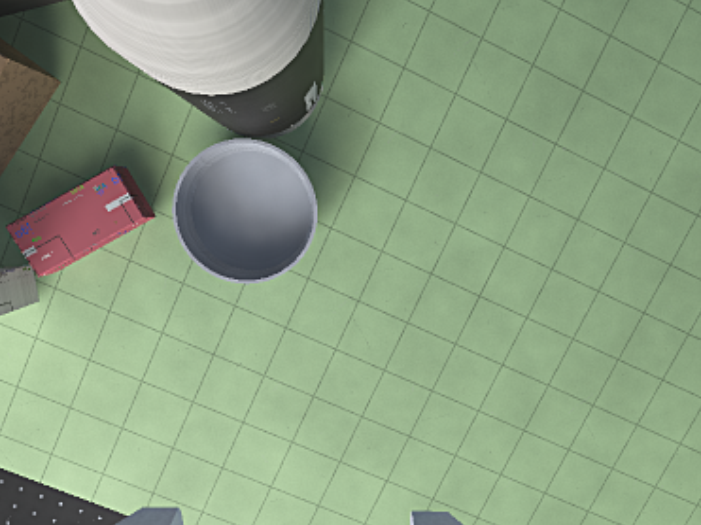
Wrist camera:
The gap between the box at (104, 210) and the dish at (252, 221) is 2 cm.
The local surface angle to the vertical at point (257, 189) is 90 deg.
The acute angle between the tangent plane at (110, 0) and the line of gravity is 27 deg.
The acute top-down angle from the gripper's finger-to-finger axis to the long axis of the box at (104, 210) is 29 deg.
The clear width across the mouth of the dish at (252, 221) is 7 cm.
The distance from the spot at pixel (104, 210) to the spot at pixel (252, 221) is 7 cm.
